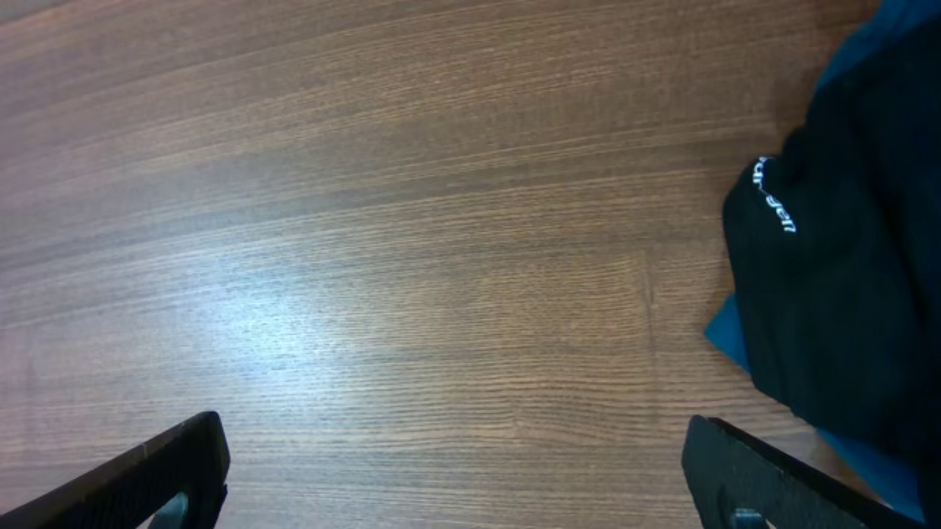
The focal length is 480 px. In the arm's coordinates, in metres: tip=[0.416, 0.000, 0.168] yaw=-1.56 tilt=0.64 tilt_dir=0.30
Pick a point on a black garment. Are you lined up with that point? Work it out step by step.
Black garment: pixel (852, 294)
Going straight down, the gripper lands at: (533, 383)
Error right in the picture ≈ 0.142 m
Error up in the picture ≈ 0.042 m
Picture right, in the arm's axes = (cos(yaw), sin(yaw)) = (cos(-1.56), sin(-1.56)) = (0.011, -1.000)
Picture up, in the arm's axes = (-sin(yaw), cos(yaw)) = (1.000, 0.011)
Move = error right × picture right + error up × picture up = 0.142 × (0.011, -1.000) + 0.042 × (1.000, 0.011) = (0.044, -0.142) m
Goal = tip + move = (0.416, 0.000) + (0.044, -0.142) = (0.460, -0.142) m
Length of the move = √(0.044² + (-0.142)²) = 0.149 m
Lined up (within 0.02 m)? 0.149 ≥ 0.02, so no
